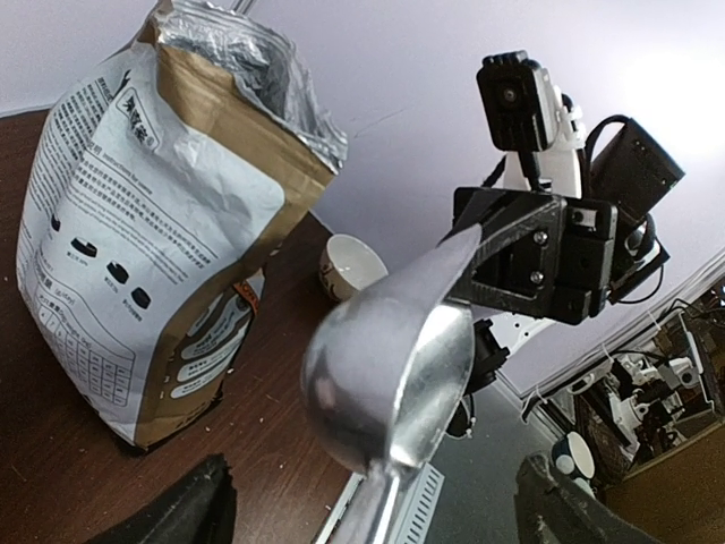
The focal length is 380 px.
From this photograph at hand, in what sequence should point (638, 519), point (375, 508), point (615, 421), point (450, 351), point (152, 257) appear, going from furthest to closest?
point (638, 519), point (615, 421), point (152, 257), point (450, 351), point (375, 508)

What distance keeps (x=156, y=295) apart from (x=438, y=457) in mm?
457

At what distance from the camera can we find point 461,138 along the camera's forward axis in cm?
61.8

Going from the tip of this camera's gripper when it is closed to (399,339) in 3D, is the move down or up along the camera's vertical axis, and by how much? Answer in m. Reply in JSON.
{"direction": "up", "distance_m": 0.040}

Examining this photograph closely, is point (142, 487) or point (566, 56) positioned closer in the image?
point (142, 487)

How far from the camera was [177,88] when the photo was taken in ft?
0.471

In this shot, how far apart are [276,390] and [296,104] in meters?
0.328

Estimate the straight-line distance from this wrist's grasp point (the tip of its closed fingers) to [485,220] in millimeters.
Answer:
131

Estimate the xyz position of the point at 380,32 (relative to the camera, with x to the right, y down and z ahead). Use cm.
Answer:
(1.4, -44.9, 58.6)

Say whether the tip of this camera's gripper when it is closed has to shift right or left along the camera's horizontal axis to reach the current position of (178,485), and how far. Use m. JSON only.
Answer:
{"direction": "left", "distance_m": 0.046}

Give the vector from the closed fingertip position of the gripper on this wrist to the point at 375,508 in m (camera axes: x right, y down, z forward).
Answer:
(0.000, -0.007, -0.025)

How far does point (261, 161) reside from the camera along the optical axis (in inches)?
6.83

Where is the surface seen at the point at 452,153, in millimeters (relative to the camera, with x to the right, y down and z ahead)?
(141, -225, 633)

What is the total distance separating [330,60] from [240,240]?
0.591 metres

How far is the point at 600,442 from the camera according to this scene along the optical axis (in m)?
1.182

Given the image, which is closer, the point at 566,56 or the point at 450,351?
the point at 450,351

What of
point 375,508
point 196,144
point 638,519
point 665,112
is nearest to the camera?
point 375,508

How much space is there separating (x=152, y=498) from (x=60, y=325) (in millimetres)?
176

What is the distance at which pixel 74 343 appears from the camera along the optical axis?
0.185m

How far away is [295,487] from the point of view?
35.3cm

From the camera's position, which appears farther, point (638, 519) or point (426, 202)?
point (638, 519)

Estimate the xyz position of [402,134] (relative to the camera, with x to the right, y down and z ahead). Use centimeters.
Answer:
(5.5, -26.6, 65.1)

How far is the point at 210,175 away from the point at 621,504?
3.165 meters

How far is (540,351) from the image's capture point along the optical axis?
712 millimetres

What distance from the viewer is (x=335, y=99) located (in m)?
0.664

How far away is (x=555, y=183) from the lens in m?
0.198

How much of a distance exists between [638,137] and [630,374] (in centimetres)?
111.2
